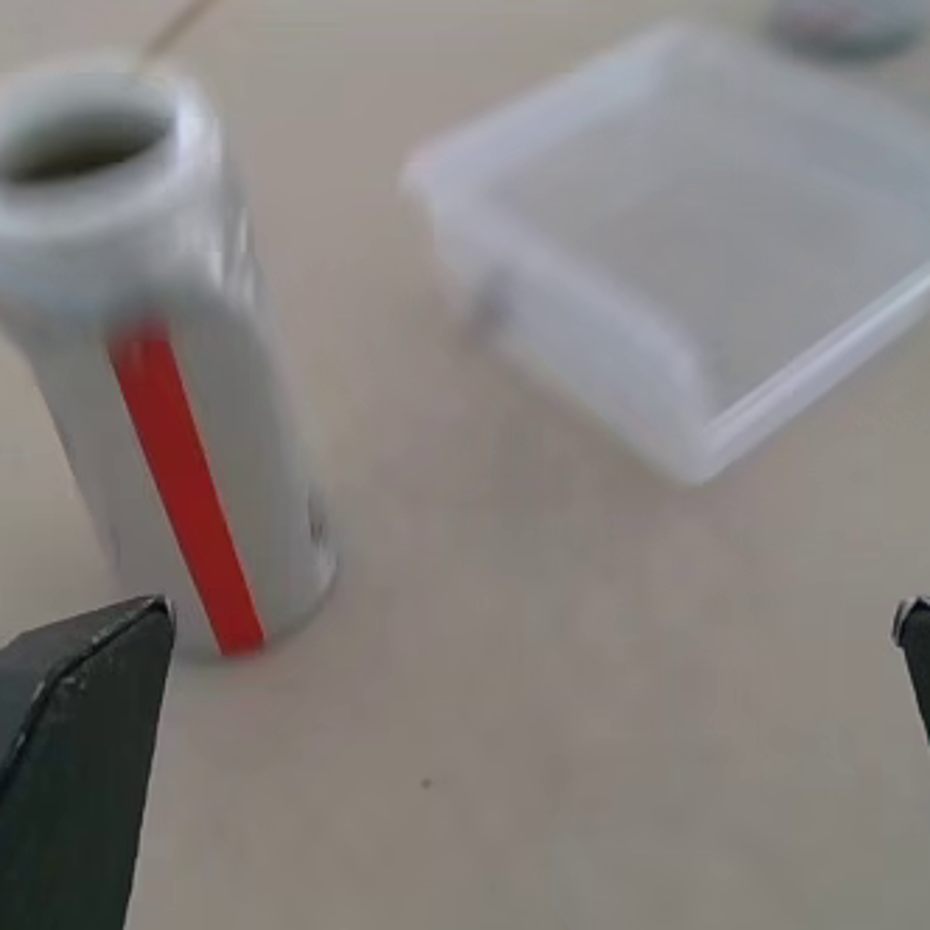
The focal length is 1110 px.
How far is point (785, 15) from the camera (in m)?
0.354
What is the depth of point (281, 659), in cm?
22.2
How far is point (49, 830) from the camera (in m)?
0.071
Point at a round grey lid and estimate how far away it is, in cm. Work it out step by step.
Position in the image: (850, 9)
Opposite edges: (774, 1), (928, 27)
Size in the image = sqrt((928 - 774)**2 + (27 - 1)**2) = 156 px
Real size ~ 4.9 cm
Distance = focal length * real size / size in the image = 1110 * 4.9 / 156 = 34.9 cm
